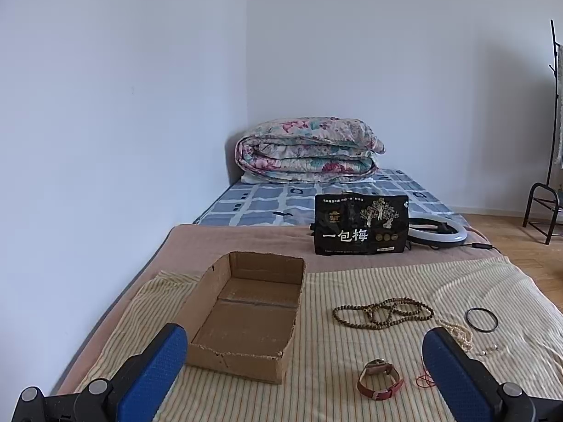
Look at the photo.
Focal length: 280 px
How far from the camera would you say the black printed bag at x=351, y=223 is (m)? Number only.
0.677
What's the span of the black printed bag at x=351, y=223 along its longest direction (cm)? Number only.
23.6
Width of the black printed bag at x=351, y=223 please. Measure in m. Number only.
0.147
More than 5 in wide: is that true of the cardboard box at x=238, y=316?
Yep
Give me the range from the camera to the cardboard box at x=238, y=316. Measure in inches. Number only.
18.7
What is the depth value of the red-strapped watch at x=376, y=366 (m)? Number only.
0.361
